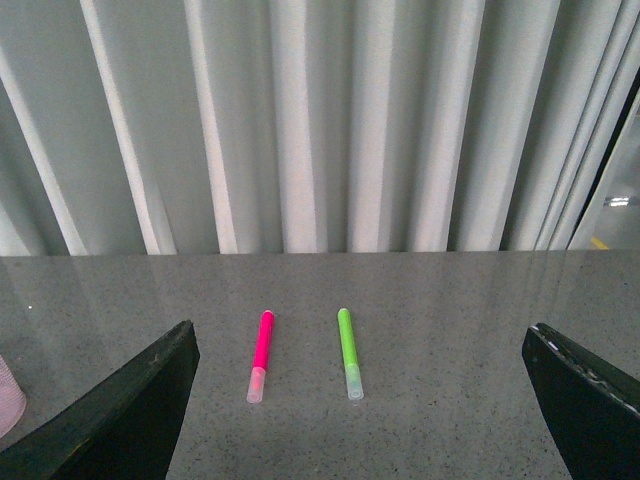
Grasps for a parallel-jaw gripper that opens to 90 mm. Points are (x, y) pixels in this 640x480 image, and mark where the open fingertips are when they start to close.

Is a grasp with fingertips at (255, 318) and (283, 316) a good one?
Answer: No

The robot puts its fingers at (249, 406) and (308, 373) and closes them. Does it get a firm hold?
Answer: No

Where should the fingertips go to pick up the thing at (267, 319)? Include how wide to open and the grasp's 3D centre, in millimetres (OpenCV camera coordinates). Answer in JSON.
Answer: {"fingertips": [[247, 354], [279, 354]], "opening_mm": 37, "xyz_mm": [-67, 128, 466]}

